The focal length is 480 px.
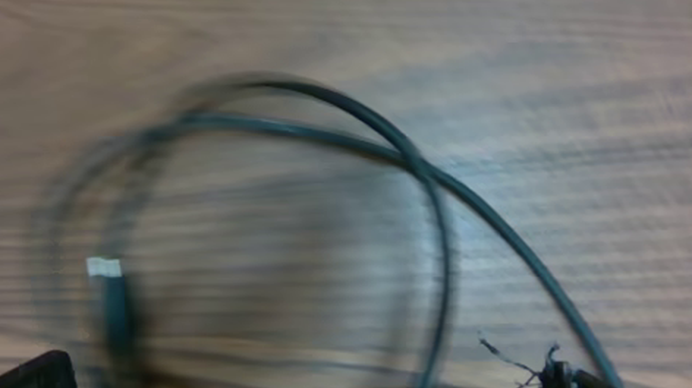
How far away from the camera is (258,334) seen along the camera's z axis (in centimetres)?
17.8

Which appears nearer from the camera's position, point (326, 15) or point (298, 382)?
point (298, 382)

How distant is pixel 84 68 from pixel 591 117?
0.673 feet

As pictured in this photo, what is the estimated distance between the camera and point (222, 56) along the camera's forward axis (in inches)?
7.66

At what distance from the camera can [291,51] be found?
194 millimetres

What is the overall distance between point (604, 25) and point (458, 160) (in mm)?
79

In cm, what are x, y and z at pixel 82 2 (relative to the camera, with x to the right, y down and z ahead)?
(-11.3, -8.2, 19.9)

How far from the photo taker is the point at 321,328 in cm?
17.8

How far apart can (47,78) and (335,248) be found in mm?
140

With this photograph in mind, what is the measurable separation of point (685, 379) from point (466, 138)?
117 millimetres

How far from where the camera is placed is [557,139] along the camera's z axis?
0.620ft

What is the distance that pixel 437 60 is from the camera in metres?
0.19

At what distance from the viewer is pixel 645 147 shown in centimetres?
18.8

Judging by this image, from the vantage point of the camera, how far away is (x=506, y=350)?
0.582 ft

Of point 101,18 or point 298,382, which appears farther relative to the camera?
point 101,18

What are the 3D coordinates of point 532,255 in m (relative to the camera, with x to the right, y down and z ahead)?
(0.069, 0.023, 0.181)

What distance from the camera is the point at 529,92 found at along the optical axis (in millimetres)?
192

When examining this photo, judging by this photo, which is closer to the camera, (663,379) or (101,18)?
(663,379)

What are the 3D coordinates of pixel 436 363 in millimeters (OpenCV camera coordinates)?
(33, 63, 177)

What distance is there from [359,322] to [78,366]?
0.11 m

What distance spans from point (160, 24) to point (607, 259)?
20.0cm
